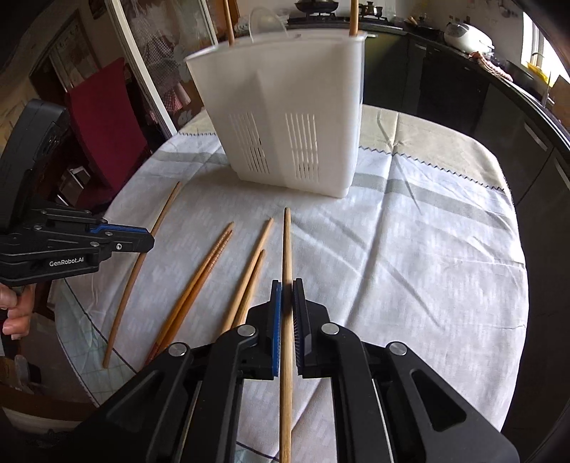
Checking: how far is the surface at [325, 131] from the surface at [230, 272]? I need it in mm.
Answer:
Around 146 mm.
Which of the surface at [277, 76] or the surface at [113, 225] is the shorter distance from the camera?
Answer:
The surface at [277, 76] is nearer.
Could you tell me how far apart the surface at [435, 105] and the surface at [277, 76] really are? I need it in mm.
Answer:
Straight line: 1335 mm.
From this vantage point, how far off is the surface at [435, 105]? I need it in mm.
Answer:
Estimated at 879 mm.
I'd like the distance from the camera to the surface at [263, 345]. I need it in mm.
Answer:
76 mm from the camera.
